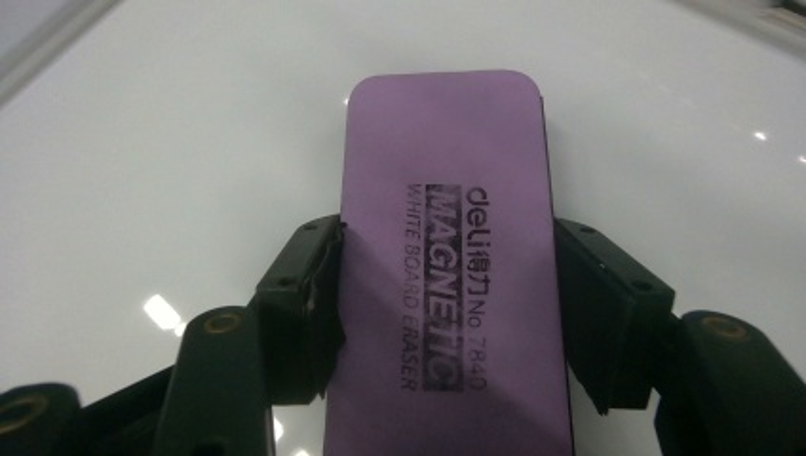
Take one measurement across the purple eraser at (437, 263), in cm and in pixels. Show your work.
Physical size ≈ 4.3 cm
Edges: (343, 263), (554, 263)
Apparent size = 554 - 343 = 211 px
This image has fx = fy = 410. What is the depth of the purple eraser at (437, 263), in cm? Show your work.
Depth = focal length × physical size / apparent size = 410 × 4.3 / 211 = 8.4 cm
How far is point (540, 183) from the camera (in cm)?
8.6
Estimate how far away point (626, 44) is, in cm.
13.9
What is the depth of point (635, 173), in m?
0.127
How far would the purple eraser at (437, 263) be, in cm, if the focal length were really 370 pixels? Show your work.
Depth = focal length × physical size / apparent size = 370 × 4.3 / 211 = 7.5 cm
